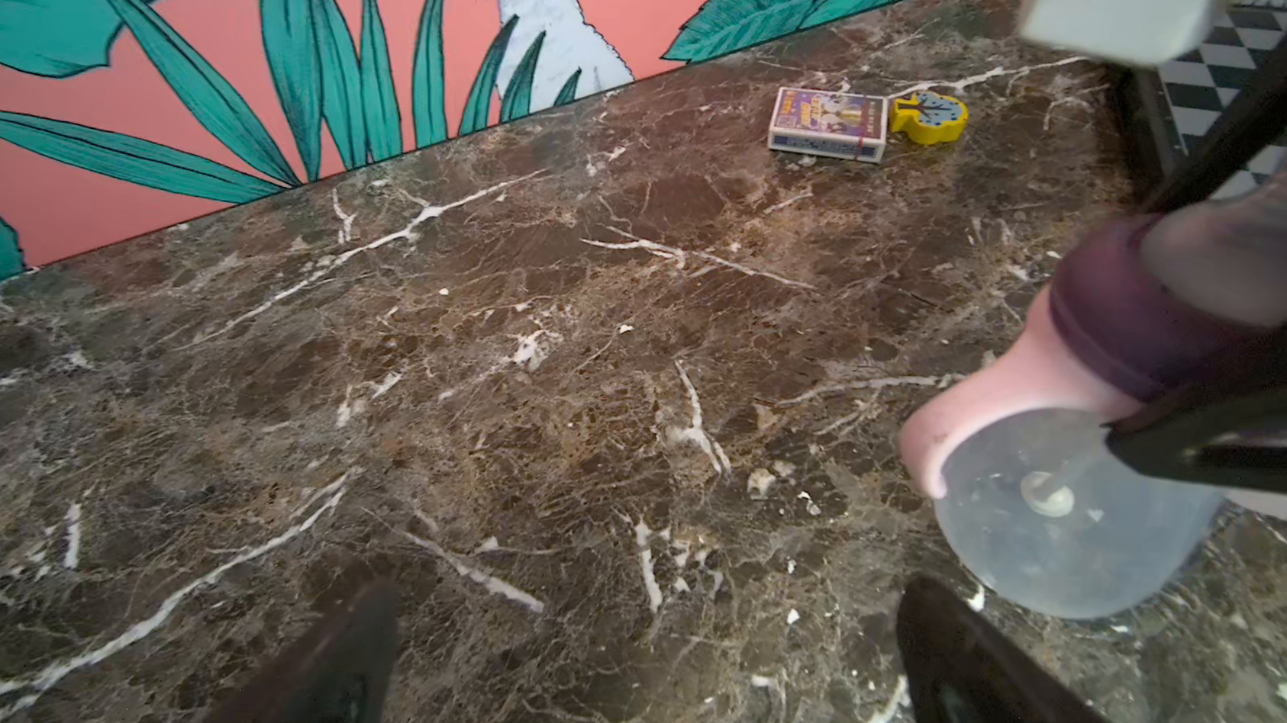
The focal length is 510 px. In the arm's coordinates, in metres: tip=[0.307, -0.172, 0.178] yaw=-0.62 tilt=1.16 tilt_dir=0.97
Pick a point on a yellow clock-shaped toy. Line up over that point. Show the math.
Yellow clock-shaped toy: at (929, 114)
Where the gripper would land: (663, 697)
Error right in the image: about 0.229 m
Error up in the image: about 0.358 m
Image right, in the arm's axes = (cos(yaw), sin(yaw)) = (cos(-0.62), sin(-0.62)) = (0.814, -0.581)
Image up, in the arm's axes = (-sin(yaw), cos(yaw)) = (0.581, 0.814)
Move = error right * image right + error up * image up = 0.229 * (0.814, -0.581) + 0.358 * (0.581, 0.814) = (0.394, 0.158) m
New position = tip + move = (0.307, -0.172) + (0.394, 0.158) = (0.701, -0.014) m
Distance to move = sqrt(0.394^2 + 0.158^2) = 0.424 m
Lined up before the move (within 0.02 m)? 0.424 >= 0.02, so no
